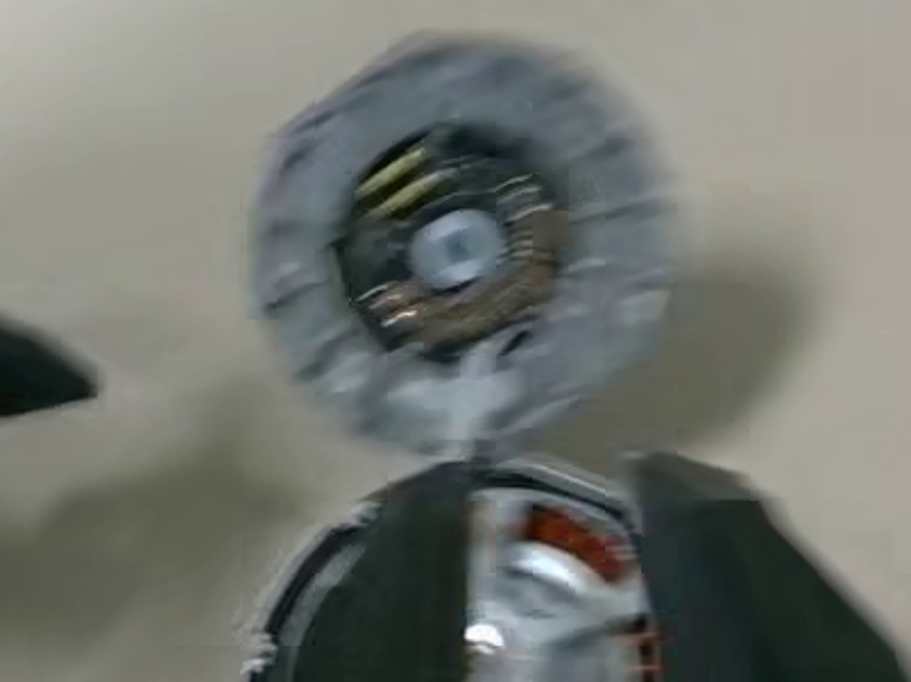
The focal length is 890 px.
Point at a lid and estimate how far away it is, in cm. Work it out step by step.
Location: (463, 245)
Edge pixels: (292, 362), (633, 121)
Apparent size = sqrt((633 - 292)**2 + (362 - 121)**2) = 418 px
True size ~ 8.9 cm
Distance from the camera = focal length * true size / apparent size = 890 * 8.9 / 418 = 18.9 cm
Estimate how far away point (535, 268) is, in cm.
19.2
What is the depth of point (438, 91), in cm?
18.8
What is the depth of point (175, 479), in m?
0.271
